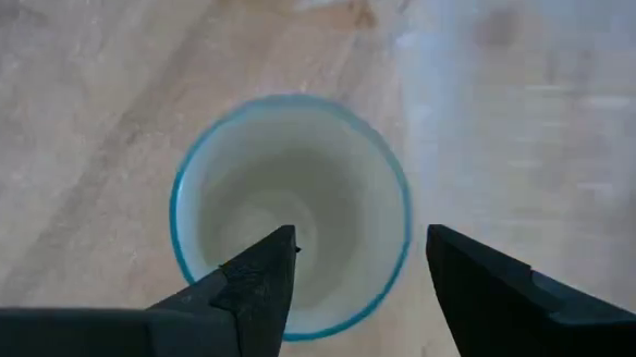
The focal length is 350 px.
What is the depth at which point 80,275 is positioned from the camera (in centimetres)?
19.1

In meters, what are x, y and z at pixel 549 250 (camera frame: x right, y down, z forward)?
(0.187, 0.059, 0.282)

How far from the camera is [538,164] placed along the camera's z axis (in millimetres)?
305

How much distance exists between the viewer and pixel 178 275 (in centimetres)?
20.4

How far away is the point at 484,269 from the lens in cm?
7.3

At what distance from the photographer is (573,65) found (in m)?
0.357

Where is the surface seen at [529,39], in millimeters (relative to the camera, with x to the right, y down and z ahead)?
(212, -139, 351)

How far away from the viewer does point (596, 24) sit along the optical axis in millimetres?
388

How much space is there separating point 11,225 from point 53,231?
2.0cm

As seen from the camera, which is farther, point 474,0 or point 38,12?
point 474,0

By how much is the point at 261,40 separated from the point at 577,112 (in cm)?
30.6

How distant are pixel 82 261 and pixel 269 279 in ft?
0.553

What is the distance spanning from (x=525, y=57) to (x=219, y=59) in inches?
11.38

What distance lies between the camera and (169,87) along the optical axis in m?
0.235

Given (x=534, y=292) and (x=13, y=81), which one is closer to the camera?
(x=534, y=292)

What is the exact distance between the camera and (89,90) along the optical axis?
0.221 metres

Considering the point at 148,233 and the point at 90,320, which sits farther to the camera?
the point at 148,233

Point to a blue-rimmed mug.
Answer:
(292, 216)
